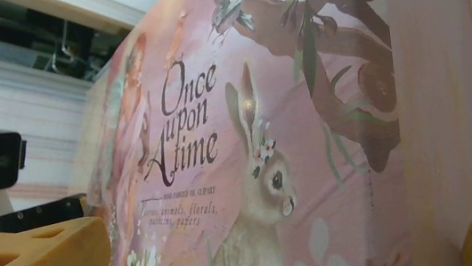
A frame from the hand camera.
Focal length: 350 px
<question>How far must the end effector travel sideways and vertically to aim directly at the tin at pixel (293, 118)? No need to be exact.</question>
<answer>Right by 0 centimetres; up by 3 centimetres</answer>
